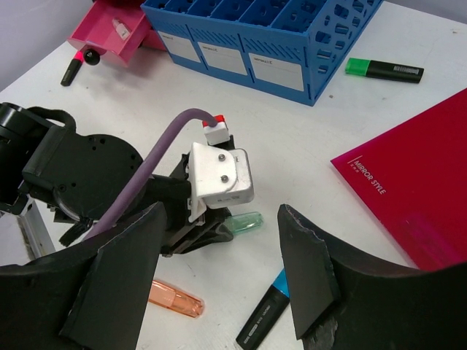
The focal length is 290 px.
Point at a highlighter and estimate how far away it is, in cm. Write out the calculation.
Position in the image: (274, 302)
Endpoints: (257, 305), (277, 319)
Apparent size = √((277 − 257)² + (319 − 305)²) = 24 px
Actual size ≈ 2.6 cm
Depth = focal length × actual size / apparent size = 290 × 2.6 / 24 = 31.4 cm
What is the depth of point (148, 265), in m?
0.123
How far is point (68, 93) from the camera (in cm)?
65.6
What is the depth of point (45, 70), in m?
0.738
